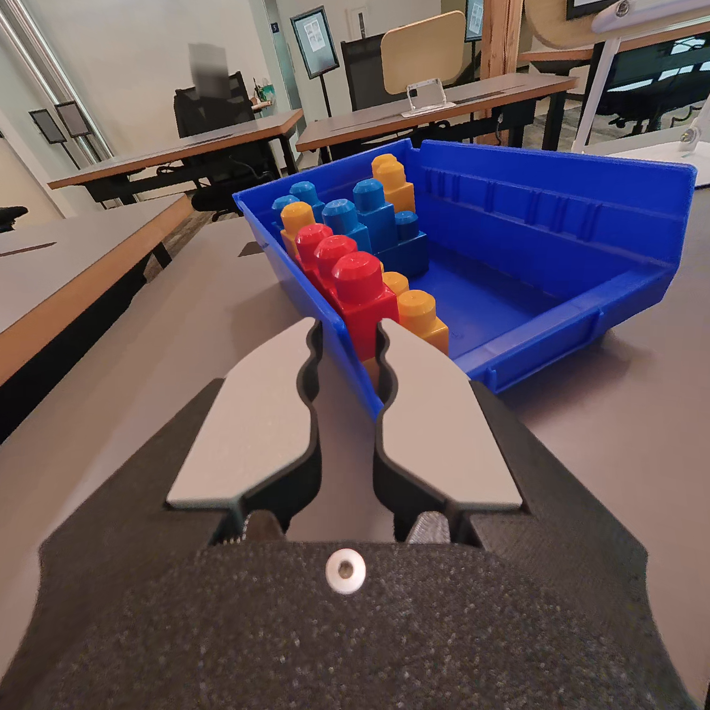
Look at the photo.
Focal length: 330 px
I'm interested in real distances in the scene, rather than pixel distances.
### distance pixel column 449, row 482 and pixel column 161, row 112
205.4 inches

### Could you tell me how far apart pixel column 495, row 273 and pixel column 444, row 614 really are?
12.2 inches

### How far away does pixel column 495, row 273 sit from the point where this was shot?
12.1 inches

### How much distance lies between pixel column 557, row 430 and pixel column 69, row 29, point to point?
220.3 inches

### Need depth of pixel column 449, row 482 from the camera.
2.6 inches

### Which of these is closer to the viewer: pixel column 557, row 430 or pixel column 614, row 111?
pixel column 557, row 430

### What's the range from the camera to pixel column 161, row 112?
147.8 inches

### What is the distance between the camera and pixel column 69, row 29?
130.0 inches

